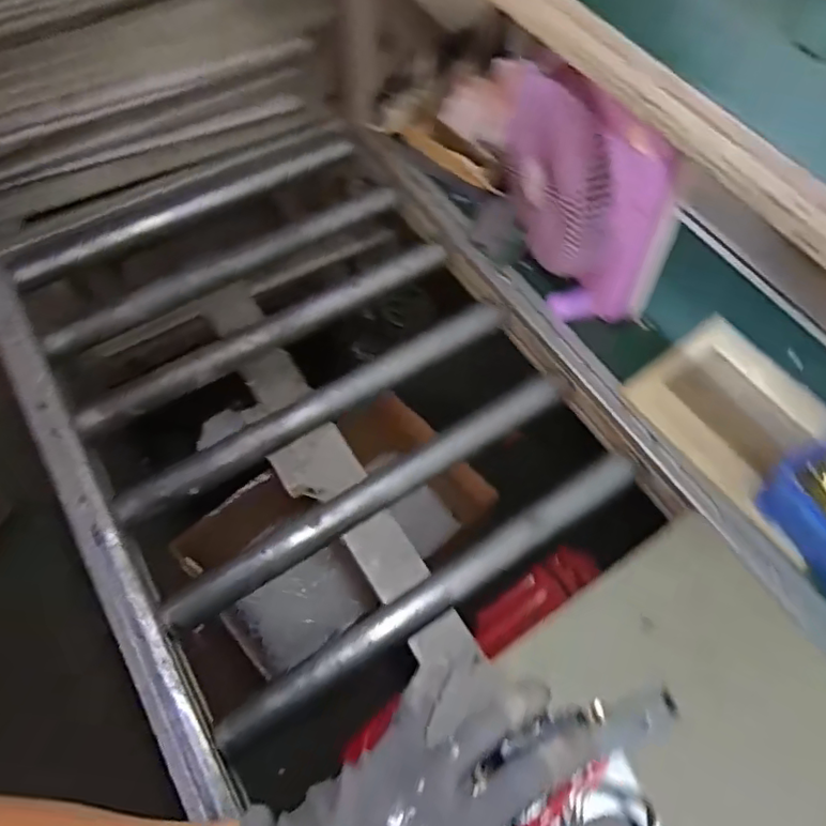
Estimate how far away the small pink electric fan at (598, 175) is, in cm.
81.9
